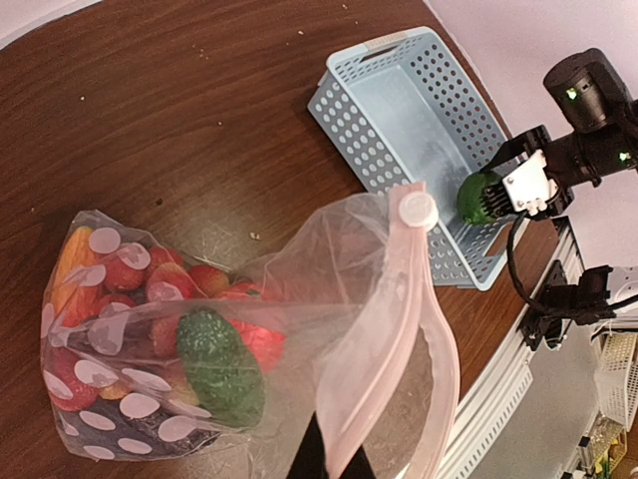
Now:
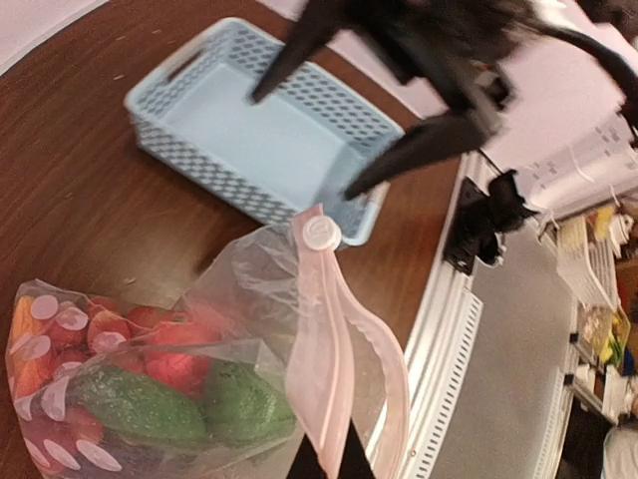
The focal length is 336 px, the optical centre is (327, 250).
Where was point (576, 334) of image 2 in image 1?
[587, 439]
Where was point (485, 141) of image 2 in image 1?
moved
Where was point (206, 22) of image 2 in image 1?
[390, 19]
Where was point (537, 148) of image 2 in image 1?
[624, 257]
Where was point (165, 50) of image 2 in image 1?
[350, 28]
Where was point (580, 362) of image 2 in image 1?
[578, 467]
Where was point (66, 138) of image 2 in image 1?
[233, 65]
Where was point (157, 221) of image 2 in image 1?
[302, 188]
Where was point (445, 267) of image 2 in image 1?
[517, 335]
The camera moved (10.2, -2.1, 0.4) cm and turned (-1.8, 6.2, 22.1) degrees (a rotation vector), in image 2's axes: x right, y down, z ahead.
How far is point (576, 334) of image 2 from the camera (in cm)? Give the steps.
Match in image 1: (587, 439)
Lens distortion: too large to triangulate
Estimated depth ≈ 66.7 cm
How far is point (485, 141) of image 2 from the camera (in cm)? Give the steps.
Match in image 1: it moved, so can't triangulate
Estimated depth ≈ 14.1 cm
